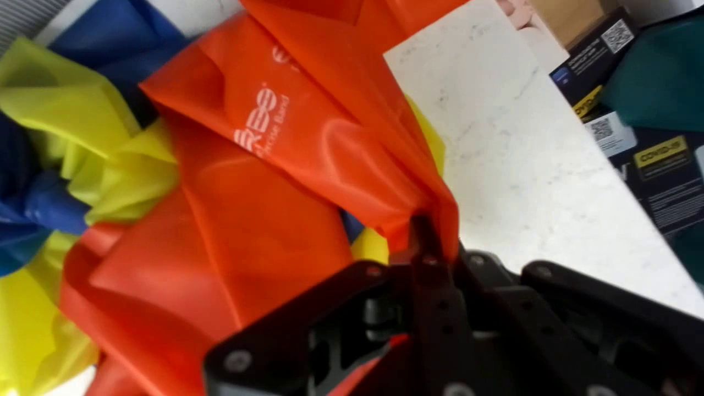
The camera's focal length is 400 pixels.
Q: Depth-wise, which is further back, pixel (578, 211) or pixel (688, 323)?
A: pixel (578, 211)
Q: Tell me how far into the scene pixel (70, 199) sits, measured from the camera.
A: 7.0 inches
Q: How far from the camera would you say pixel (567, 352) is?
A: 3.1 inches
